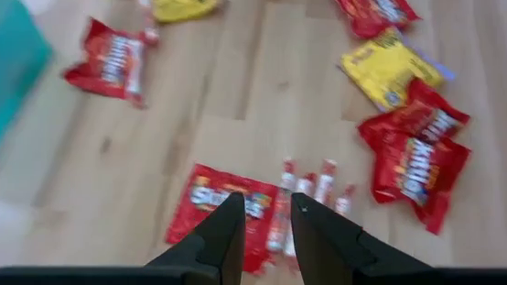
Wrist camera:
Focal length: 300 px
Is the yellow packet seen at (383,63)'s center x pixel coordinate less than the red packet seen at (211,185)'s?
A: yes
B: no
B
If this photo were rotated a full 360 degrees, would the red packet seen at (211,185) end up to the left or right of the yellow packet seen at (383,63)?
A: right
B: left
B
